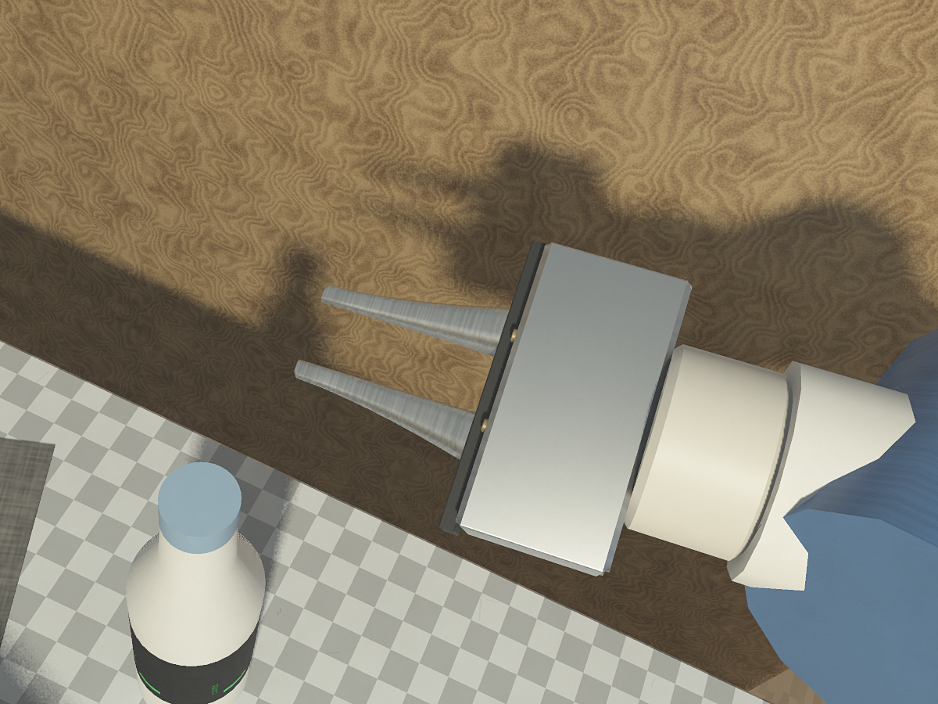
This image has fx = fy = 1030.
- what is the distance from camera to pixel <875, 377> minus the distance to the bottle @ <195, 593>
- About 10.7 inches further away.
- Let me know the depth of pixel <610, 560>.
- Around 13.4 inches.
- Where along the depth axis is pixel <181, 453>, counting from the camera?
- Estimated at 25.0 inches.
- What depth would a depth sensor at the camera report for pixel <173, 692>?
- 19.6 inches.
- Pixel <685, 339> is less than 16 inches from camera, true?
- No.
